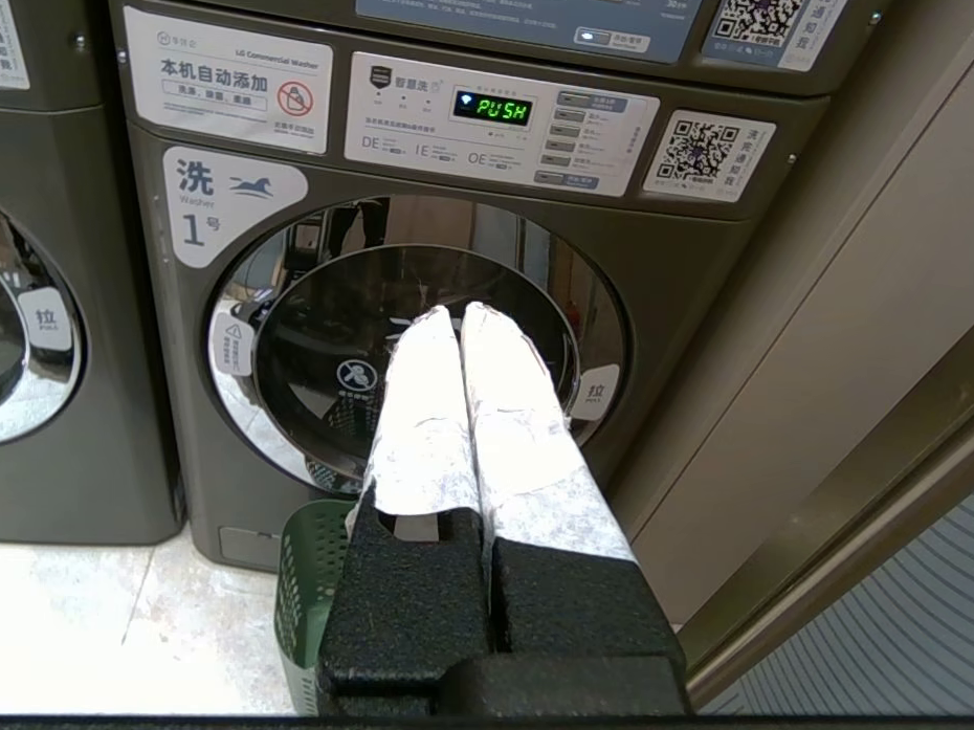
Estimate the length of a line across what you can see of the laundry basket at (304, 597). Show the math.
Actual size: about 27.7 cm
Edges: (290, 688), (321, 501)
Size in the image = sqrt((321 - 290)^2 + (688 - 501)^2) = 190 px
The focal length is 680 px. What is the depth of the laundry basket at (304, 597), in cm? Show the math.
Depth = focal length * actual size / size in the image = 680 * 27.7 / 190 = 99.1 cm
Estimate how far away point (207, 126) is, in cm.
65.2
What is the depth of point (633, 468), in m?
1.097
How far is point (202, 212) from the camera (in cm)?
72.1
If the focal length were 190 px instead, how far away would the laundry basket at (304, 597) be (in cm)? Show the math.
Depth = focal length * actual size / size in the image = 190 * 27.7 / 190 = 27.7 cm
